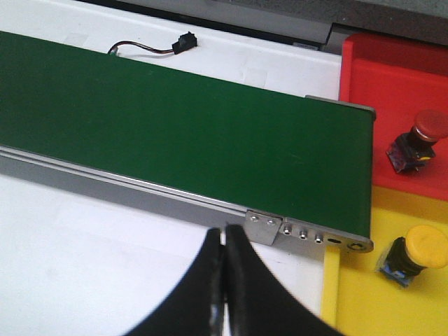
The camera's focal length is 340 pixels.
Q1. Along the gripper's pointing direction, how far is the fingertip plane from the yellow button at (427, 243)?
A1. The yellow button at (427, 243): 15.5cm.

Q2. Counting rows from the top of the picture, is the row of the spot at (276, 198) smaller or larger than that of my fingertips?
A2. The row number is smaller for the spot at (276, 198).

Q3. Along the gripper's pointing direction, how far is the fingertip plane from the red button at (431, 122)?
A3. The red button at (431, 122): 25.6cm.

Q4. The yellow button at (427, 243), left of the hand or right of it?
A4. right

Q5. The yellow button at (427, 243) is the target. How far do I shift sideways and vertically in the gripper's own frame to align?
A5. You'd move 17.0cm right and 9.9cm down.

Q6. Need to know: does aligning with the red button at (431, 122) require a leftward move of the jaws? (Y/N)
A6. N.

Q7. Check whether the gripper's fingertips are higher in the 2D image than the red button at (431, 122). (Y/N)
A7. N.

